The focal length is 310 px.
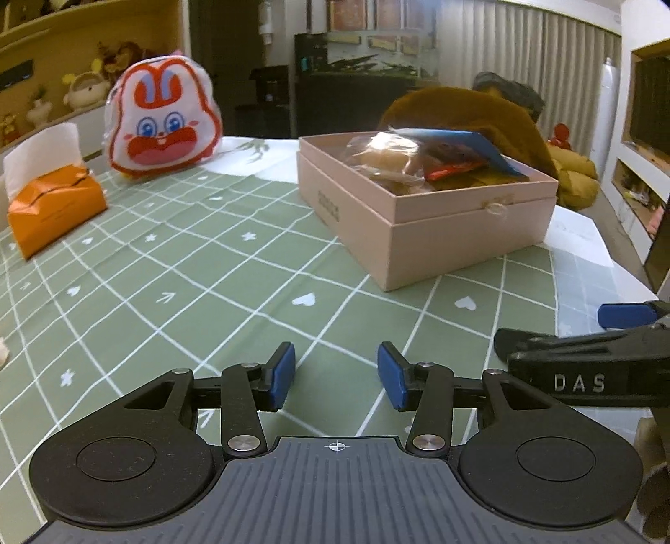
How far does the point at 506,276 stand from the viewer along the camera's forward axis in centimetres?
22.7

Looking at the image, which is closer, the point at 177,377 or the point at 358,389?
the point at 177,377

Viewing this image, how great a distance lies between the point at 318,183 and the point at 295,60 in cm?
226.5

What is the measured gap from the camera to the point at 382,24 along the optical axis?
258.1cm

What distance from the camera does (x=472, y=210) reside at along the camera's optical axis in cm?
20.4

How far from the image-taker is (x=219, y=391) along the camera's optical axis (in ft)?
0.287

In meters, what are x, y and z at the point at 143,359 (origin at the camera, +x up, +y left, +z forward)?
(-0.052, 0.120, 0.165)

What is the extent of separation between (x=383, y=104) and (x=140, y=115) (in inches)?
70.59

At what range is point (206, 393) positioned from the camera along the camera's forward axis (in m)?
0.087

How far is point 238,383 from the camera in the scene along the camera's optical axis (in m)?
0.087

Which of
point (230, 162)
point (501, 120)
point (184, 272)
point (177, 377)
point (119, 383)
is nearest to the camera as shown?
point (177, 377)

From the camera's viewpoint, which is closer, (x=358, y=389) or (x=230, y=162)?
(x=358, y=389)

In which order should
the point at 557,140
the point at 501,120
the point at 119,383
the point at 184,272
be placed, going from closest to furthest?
the point at 119,383
the point at 184,272
the point at 501,120
the point at 557,140

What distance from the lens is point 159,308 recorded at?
0.203 metres

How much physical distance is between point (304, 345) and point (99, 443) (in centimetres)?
13.5

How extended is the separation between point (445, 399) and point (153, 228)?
0.335 m

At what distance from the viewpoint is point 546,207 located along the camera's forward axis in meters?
0.244

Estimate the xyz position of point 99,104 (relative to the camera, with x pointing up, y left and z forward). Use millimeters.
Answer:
(693, 952, 845)

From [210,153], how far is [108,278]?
34.4cm

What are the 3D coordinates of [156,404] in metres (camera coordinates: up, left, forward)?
(-0.038, 0.052, 0.075)

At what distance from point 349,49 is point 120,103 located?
82.47 inches

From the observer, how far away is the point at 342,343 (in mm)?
179

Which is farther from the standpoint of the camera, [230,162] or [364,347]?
[230,162]
